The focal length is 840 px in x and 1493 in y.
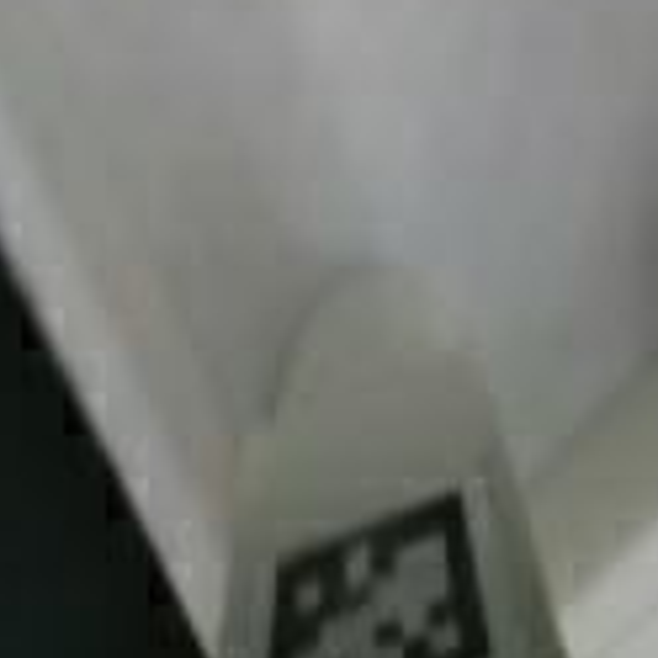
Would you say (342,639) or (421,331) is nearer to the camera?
(342,639)

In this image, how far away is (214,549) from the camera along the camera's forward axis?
113 millimetres

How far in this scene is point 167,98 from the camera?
0.131 m

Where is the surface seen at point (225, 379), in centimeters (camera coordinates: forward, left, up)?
(13.8, 1.7, -0.5)

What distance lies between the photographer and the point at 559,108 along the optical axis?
0.131 meters

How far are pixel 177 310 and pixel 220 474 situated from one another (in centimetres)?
1.9

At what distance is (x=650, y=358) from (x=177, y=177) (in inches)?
3.11

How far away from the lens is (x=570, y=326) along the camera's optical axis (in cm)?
13.7

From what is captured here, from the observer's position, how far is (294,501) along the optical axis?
0.321 ft

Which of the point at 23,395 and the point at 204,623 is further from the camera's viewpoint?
the point at 23,395

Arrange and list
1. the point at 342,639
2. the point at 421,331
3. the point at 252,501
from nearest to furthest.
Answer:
the point at 342,639 < the point at 252,501 < the point at 421,331

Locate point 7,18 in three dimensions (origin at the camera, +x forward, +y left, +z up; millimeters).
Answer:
(118, 42, 23)

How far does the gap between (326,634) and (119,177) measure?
0.068 m

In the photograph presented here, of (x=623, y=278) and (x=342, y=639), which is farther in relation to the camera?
(x=623, y=278)

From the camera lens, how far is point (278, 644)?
0.081m

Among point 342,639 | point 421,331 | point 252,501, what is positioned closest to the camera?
point 342,639

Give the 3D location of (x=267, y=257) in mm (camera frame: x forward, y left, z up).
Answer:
(135, 10, 6)

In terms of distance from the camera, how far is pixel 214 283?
13.6cm

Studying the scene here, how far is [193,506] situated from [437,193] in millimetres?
48

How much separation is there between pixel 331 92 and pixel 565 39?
0.037 m

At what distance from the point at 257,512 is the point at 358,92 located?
0.154 feet

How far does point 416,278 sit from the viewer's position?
0.445ft

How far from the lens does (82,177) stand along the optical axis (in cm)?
12.1
